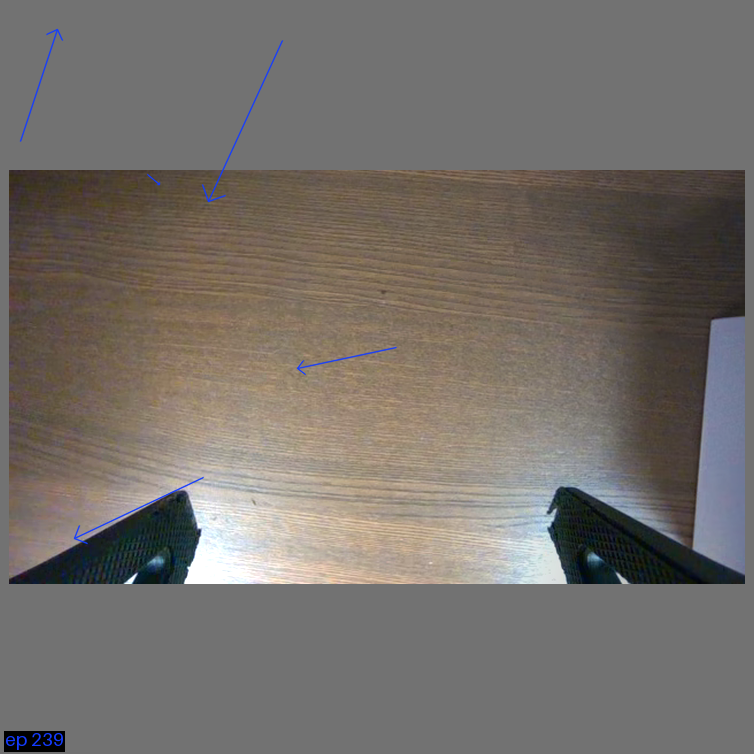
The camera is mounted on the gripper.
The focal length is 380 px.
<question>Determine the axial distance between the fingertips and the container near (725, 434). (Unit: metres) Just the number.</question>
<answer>0.171</answer>
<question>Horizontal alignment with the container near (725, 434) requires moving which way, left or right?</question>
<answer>right</answer>
